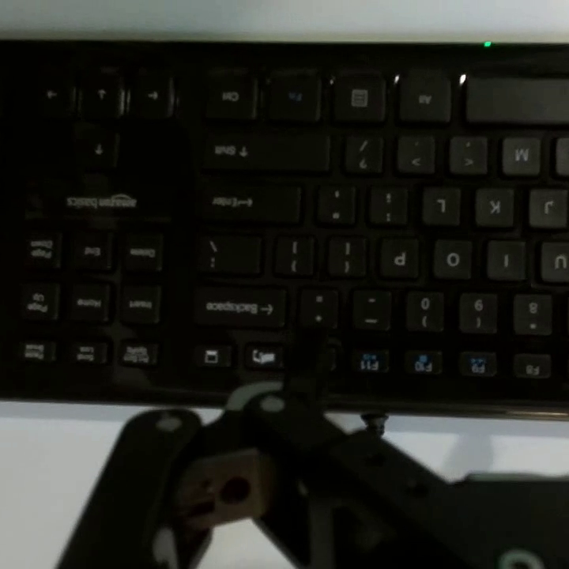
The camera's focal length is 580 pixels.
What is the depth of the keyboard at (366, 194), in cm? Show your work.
Physical size ≈ 13.5 cm
Edges: (365, 409), (367, 45)
Size in pixels = sqrt((367 - 365)^2 + (409 - 45)^2) = 364 px
Depth = focal length * physical size / size in pixels = 580 * 13.5 / 364 = 21.5 cm
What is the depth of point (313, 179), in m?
0.214
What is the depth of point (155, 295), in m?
0.211
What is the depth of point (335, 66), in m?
0.216
